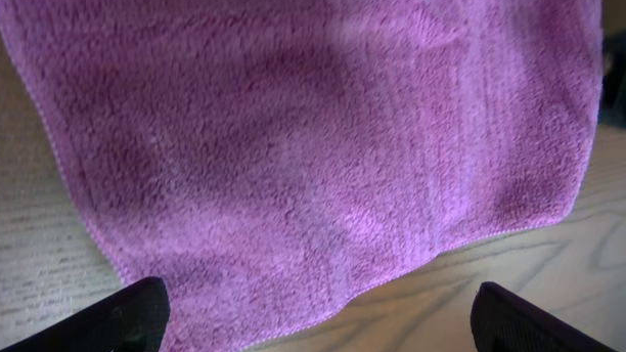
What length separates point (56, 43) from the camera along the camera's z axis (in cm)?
11.3

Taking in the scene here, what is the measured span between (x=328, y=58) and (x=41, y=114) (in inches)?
4.47

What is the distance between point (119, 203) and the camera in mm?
127

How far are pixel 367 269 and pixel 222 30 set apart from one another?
0.442ft

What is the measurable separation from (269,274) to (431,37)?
0.475ft

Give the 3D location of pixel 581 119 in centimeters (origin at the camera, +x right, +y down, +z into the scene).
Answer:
(17.3, -3.7, 20.9)

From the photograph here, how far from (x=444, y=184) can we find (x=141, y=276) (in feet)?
0.53

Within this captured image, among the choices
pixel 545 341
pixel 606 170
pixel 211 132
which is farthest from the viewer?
pixel 606 170

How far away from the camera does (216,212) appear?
14.1 centimetres

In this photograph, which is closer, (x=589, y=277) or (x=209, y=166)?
(x=209, y=166)

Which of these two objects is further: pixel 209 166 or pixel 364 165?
pixel 364 165

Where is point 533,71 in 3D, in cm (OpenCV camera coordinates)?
(14.1, -6.7, 21.0)

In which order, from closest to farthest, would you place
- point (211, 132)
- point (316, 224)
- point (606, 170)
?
point (211, 132)
point (316, 224)
point (606, 170)

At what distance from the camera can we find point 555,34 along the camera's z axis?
0.682 ft

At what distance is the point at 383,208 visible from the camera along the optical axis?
17.4 centimetres

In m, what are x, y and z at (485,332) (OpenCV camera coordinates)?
(0.046, 0.042, 0.087)

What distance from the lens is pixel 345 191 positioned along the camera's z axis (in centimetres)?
16.6

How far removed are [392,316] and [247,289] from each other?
3.83 inches

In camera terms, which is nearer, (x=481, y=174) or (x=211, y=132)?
(x=211, y=132)

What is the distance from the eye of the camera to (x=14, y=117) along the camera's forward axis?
0.11m

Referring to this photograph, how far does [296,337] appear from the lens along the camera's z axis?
0.567 feet

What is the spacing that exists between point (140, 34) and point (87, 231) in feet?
0.25

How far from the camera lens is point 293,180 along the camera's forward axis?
15.3 centimetres
